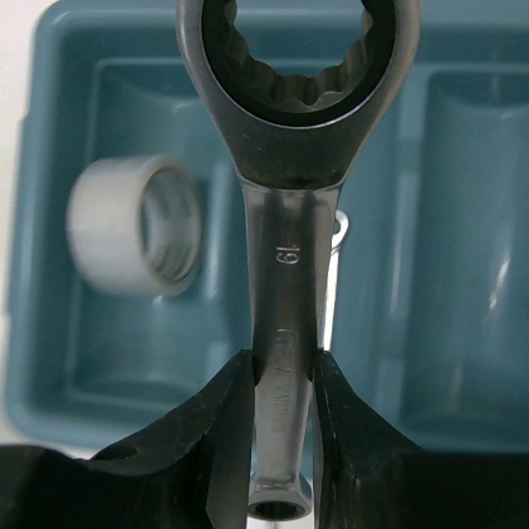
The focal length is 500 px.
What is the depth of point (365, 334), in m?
0.360
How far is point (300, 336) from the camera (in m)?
0.126
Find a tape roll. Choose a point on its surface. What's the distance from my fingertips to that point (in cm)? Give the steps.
Where the fingertips would meet: pixel (283, 361), depth ≈ 14.9 cm
Tape roll: pixel (133, 225), depth ≈ 30.3 cm
Ahead = object depth - fingertip depth = 30.3 - 14.9 = 15.4 cm
Right of the fingertips ≈ -9.8 cm
Down from the fingertips ≈ -6.4 cm
Distance = sqrt(ahead^2 + right^2 + down^2) = sqrt(15.4^2 + (-9.8)^2 + (-6.4)^2) = 19.3 cm
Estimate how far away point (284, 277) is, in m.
0.115
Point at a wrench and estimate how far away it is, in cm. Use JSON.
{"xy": [295, 131], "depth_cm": 9.3}
